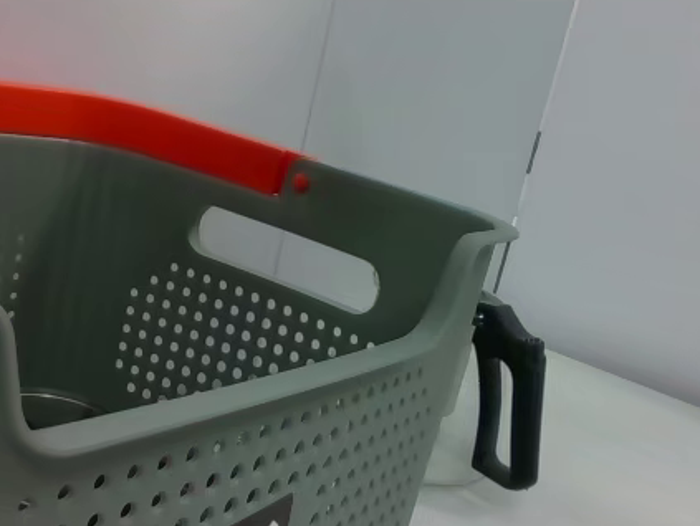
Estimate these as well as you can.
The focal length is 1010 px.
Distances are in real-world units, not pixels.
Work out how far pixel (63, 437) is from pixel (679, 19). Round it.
Roughly 86 cm in a straight line.
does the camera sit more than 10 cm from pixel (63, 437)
yes
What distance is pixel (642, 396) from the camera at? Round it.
Roughly 92 cm.
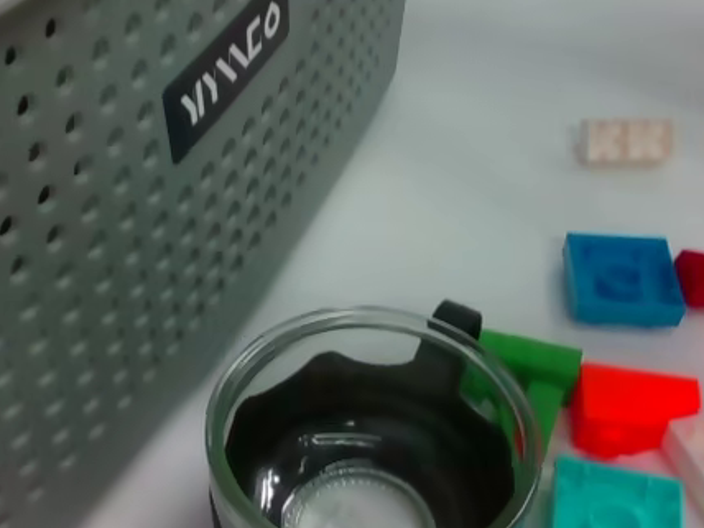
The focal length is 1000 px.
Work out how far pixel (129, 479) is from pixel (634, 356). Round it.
Roughly 15 cm in a straight line.
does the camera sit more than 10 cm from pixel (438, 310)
yes
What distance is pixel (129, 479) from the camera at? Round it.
Roughly 27 cm.
